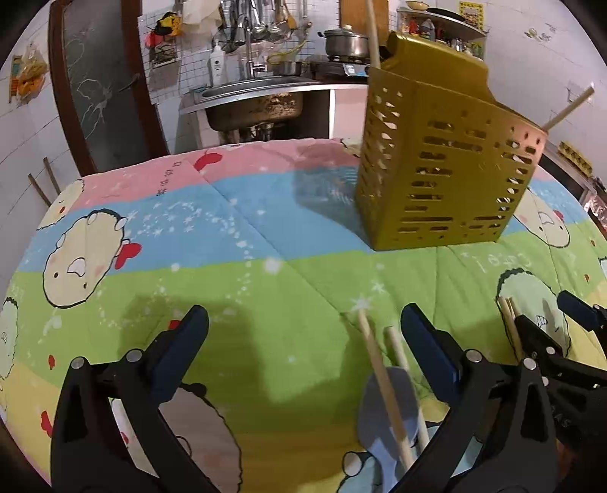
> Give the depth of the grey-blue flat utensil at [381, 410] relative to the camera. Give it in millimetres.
~96 mm
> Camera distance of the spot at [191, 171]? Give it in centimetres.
~26.3 cm
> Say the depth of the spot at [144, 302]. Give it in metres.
~0.141 m
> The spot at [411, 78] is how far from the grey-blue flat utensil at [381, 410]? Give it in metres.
~0.232 m
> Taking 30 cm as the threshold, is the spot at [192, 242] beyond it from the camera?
no
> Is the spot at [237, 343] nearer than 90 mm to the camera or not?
no
